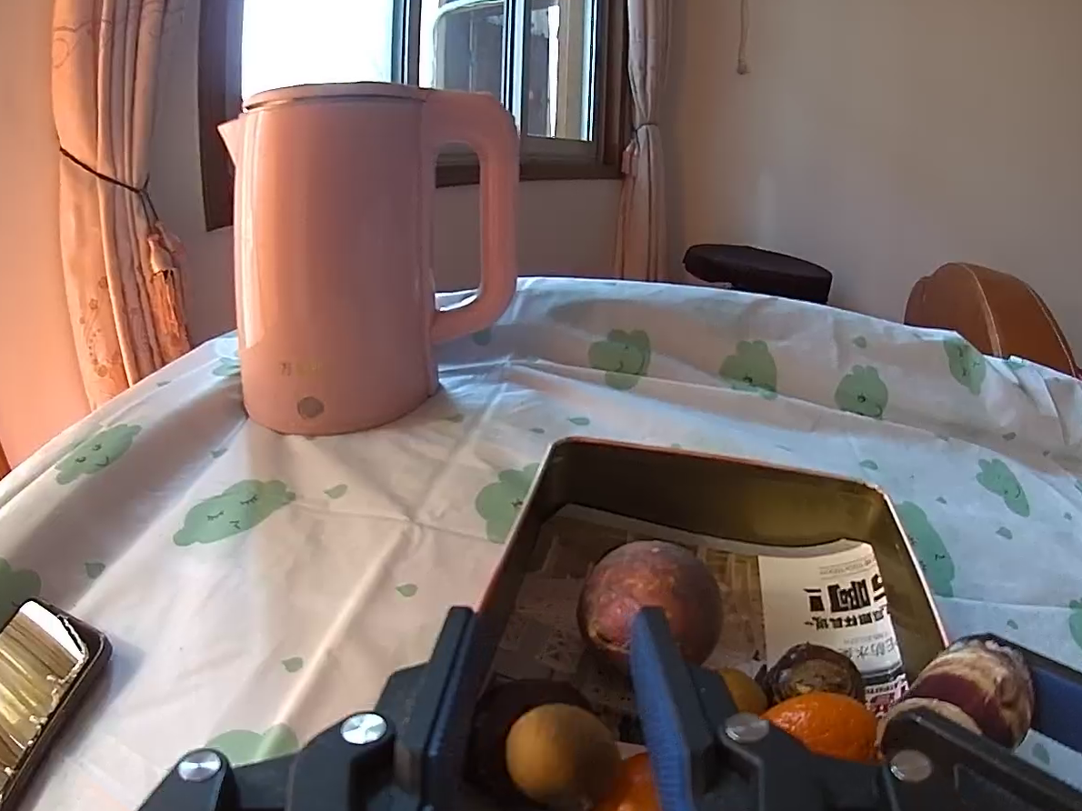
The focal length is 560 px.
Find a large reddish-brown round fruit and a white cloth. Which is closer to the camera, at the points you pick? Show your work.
Large reddish-brown round fruit: pixel (637, 576), depth ≈ 16.8 cm
White cloth: pixel (258, 634), depth ≈ 19.2 cm
Comparison: 16.8 < 19.2
Closer: large reddish-brown round fruit
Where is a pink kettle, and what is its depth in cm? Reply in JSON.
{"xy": [339, 322], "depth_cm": 30.1}
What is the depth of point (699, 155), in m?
2.177
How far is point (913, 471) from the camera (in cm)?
31.7
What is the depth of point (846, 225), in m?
2.027
